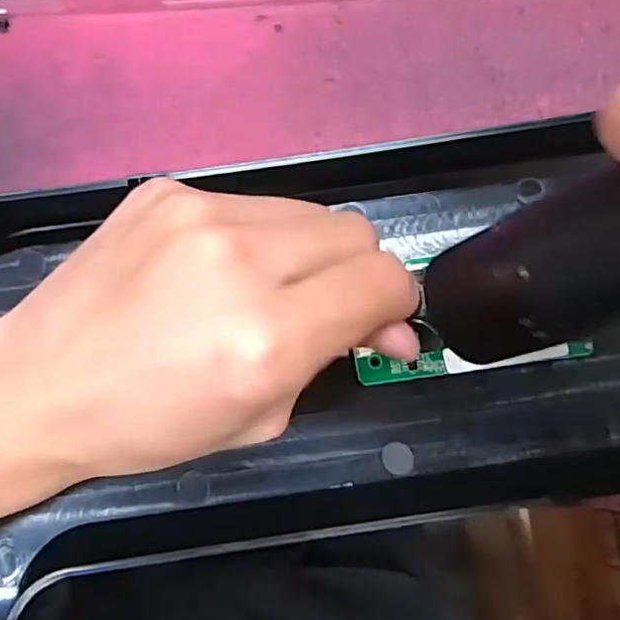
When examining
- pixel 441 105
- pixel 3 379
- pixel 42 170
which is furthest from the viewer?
pixel 441 105

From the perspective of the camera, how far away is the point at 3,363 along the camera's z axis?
0.511 ft

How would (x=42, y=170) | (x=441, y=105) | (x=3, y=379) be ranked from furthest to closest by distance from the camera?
(x=441, y=105), (x=42, y=170), (x=3, y=379)

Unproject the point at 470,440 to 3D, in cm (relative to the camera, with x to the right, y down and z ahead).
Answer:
(6.2, 5.1, 25.5)

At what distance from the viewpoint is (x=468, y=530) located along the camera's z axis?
1.03 meters

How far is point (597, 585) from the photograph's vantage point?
640mm

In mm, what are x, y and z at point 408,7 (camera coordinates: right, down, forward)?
(47, -148, 293)

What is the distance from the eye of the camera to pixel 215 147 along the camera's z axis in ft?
0.88

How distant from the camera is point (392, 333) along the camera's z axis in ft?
0.56

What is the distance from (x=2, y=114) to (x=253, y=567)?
300mm

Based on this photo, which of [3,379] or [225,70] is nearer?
[3,379]

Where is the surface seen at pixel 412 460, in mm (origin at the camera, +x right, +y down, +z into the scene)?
(39, 59, 253)

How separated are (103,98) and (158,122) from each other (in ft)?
0.10

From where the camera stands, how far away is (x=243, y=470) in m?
0.24

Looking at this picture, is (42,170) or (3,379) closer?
(3,379)

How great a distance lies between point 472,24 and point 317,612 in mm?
342

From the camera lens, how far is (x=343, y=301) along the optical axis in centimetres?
14.7

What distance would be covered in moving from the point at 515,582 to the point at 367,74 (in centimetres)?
77.2

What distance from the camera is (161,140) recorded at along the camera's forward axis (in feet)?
0.88

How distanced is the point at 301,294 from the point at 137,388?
44mm

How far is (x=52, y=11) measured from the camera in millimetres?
271

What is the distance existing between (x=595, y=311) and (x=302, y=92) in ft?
0.60

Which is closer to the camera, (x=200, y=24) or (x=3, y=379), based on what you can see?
(x=3, y=379)
